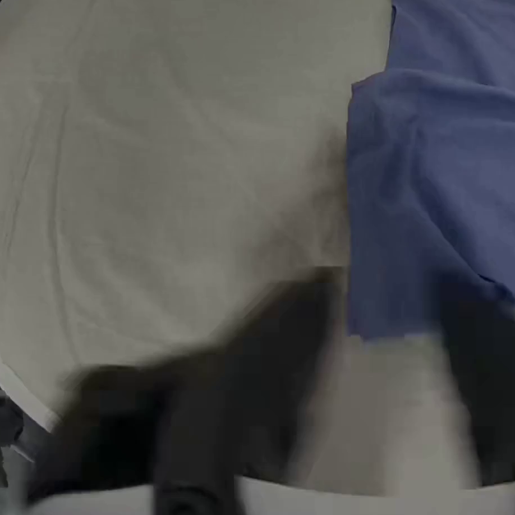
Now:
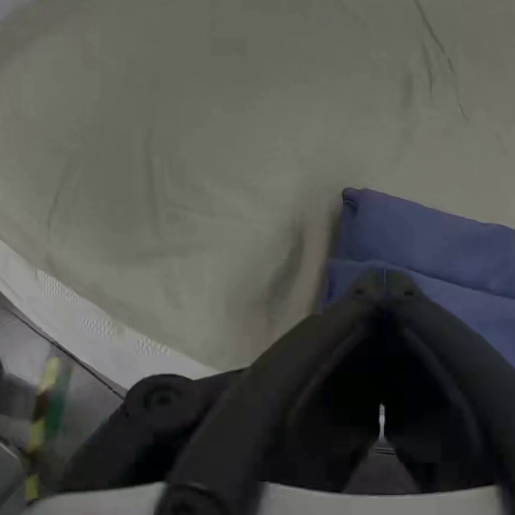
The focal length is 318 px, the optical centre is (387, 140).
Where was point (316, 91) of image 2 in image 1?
[259, 95]
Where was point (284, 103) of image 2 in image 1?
[211, 125]
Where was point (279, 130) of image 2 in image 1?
[201, 176]
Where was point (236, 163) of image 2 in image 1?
[147, 239]
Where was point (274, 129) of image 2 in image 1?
[194, 174]
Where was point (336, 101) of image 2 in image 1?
[288, 110]
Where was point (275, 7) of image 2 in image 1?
out of view
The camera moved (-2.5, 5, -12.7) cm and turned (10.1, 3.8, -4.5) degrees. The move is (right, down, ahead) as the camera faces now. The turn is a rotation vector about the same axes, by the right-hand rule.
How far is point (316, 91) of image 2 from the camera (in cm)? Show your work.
Same point in image 1: (259, 95)
Lens distortion: too large to triangulate
Depth ≈ 33.0 cm
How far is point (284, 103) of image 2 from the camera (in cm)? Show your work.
Same point in image 1: (211, 125)
Lens distortion: too large to triangulate
Depth ≈ 30.8 cm
